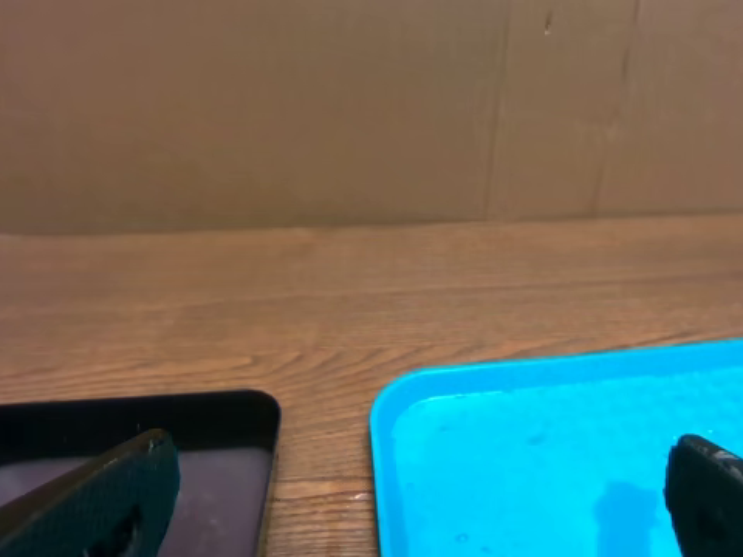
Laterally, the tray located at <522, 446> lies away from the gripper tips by 6.2 cm right.
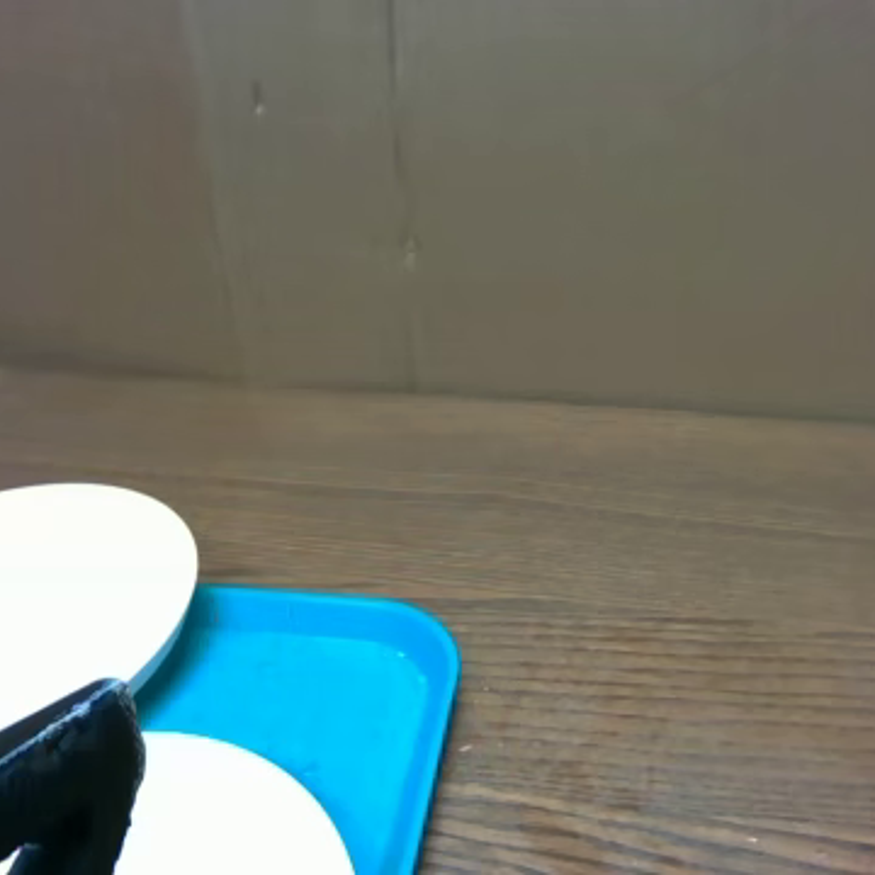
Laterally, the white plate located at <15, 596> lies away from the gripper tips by 24.3 cm left.
